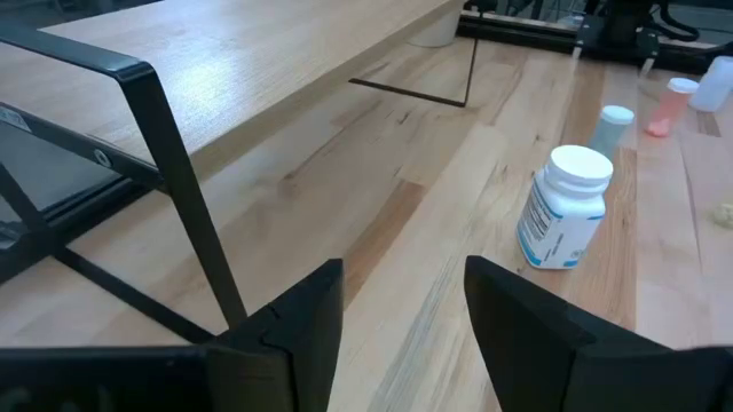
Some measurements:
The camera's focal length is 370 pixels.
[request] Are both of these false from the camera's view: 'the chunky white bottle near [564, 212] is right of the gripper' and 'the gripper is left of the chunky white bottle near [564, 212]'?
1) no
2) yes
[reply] 1) no
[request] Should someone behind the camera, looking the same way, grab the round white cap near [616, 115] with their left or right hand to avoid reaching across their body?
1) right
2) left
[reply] 1) right
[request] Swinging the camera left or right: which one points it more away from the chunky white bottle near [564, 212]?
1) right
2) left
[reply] 2) left
